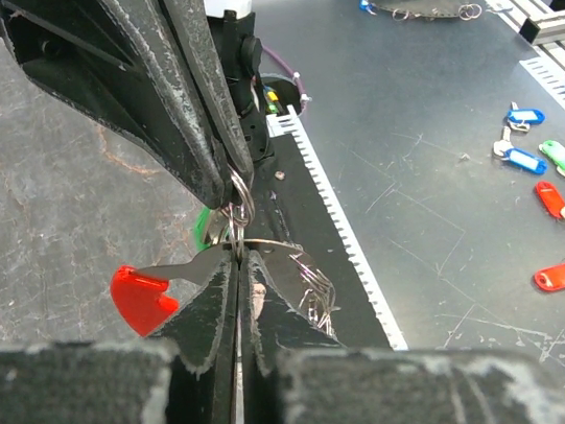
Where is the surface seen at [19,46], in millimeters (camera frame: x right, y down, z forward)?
(-77, -49, 125)

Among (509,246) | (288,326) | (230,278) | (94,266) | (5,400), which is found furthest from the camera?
(509,246)

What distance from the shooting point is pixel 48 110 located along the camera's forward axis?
0.58 m

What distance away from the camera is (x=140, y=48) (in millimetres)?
97

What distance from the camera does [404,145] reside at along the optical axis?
56.2 cm

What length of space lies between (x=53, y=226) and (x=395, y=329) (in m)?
0.37

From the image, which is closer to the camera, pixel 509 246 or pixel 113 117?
pixel 113 117

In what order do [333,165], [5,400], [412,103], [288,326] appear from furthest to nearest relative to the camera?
[412,103]
[333,165]
[288,326]
[5,400]

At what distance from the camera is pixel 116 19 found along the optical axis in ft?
0.31

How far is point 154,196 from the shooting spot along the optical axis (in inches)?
19.92

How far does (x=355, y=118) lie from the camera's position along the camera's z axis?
586mm

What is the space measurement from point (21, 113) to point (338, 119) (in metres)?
0.42

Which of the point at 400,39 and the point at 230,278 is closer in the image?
the point at 230,278

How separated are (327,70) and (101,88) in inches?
21.53

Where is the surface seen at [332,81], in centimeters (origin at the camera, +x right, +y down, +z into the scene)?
(6.8, -17.8, 62.4)

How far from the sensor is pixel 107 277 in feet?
1.47

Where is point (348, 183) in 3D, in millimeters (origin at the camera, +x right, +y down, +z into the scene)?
(74, -33, 527)

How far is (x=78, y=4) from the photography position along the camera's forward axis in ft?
0.37

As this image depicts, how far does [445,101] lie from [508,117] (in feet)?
0.26

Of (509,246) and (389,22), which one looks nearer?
(509,246)

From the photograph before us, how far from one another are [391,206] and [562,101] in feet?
0.99

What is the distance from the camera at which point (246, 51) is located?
0.47m

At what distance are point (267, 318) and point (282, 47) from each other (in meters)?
0.63
